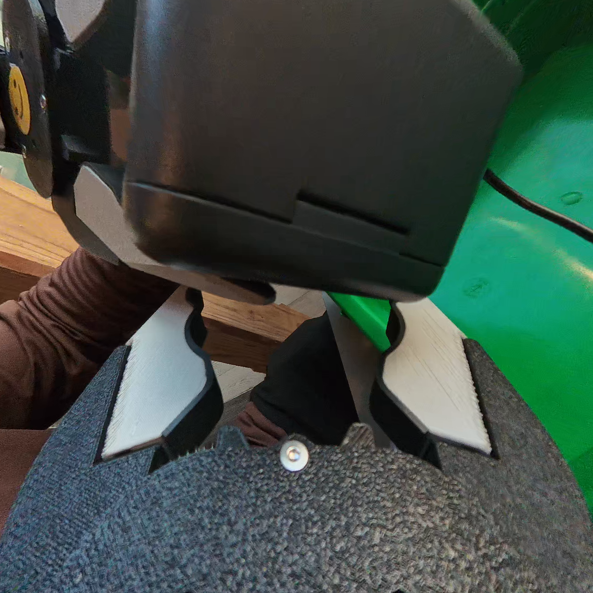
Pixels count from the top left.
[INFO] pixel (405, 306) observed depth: 10.4 cm
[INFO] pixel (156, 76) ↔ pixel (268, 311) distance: 78.0 cm
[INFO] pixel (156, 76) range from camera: 3.3 cm
